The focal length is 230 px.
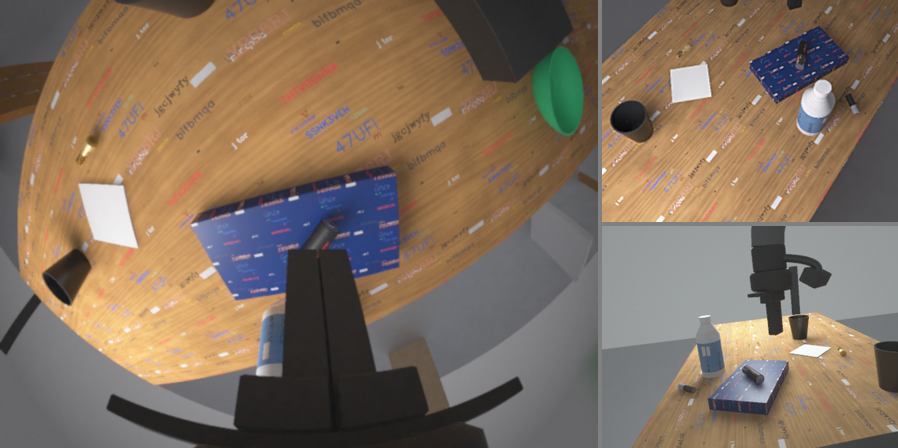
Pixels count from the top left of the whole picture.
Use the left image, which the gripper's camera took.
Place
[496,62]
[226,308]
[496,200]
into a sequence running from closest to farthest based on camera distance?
1. [496,62]
2. [496,200]
3. [226,308]

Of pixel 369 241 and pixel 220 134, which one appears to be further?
pixel 369 241

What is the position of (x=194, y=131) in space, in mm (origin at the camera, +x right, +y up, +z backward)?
(-101, 89, -198)

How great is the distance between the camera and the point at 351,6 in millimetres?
138

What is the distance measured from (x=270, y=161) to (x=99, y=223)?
10.29 inches

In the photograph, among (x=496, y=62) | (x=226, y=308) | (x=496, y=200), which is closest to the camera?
(x=496, y=62)

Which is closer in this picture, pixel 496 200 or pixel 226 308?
pixel 496 200

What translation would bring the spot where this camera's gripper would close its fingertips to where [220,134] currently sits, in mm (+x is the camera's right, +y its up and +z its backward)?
(-82, 103, -88)

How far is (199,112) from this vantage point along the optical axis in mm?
188

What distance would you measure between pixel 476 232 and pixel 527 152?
14.2cm

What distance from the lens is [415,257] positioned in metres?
0.281

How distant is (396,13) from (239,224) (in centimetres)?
26.0

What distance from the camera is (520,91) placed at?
159mm

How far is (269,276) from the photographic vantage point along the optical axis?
10.13 inches

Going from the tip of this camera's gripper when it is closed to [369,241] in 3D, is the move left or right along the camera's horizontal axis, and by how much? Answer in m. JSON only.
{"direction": "right", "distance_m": 0.065}

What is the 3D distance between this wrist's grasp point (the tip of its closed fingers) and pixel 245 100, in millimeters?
160

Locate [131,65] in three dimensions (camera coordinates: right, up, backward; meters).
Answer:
(-0.171, 0.162, -0.154)

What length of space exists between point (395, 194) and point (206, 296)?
286 mm

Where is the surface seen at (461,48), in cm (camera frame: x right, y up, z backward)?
(16.8, 18.1, -14.8)

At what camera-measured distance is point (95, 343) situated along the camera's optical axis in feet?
1.524

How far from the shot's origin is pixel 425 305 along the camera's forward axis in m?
1.746

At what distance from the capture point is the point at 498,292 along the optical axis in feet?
5.830

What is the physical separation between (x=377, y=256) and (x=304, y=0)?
269 mm

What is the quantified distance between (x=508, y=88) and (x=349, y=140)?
0.222 metres

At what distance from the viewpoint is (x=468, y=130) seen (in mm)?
194

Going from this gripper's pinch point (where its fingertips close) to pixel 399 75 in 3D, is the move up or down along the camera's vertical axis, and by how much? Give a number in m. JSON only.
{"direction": "up", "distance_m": 0.158}
